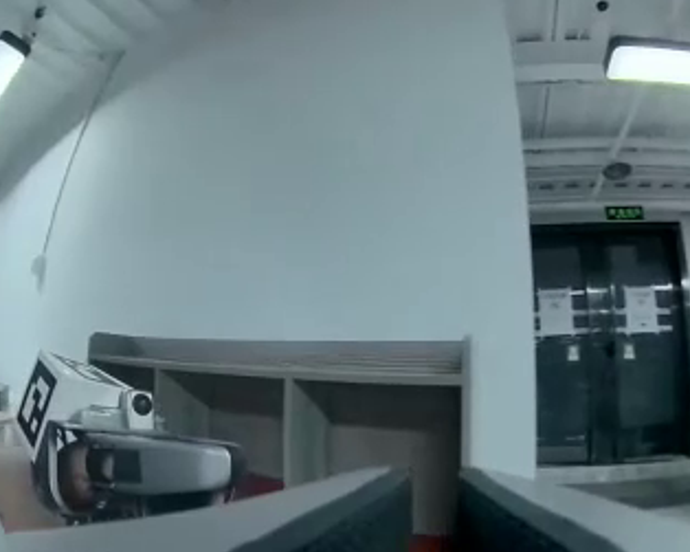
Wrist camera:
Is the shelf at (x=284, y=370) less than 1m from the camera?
Yes
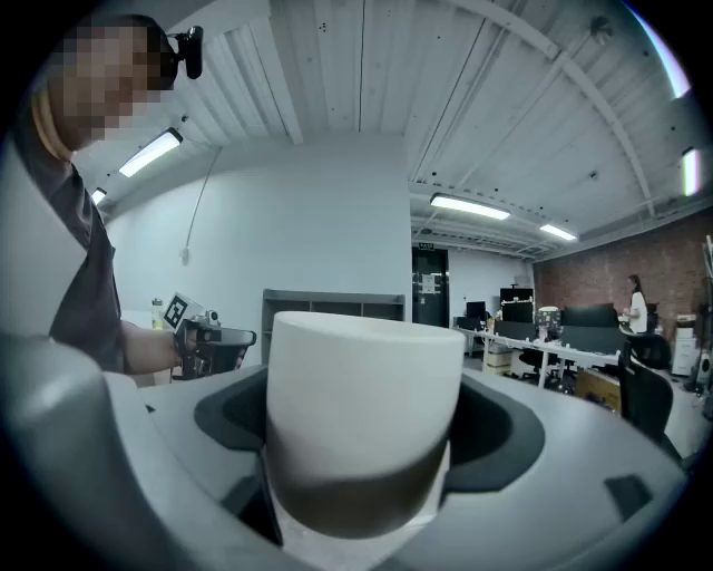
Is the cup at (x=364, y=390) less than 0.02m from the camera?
No
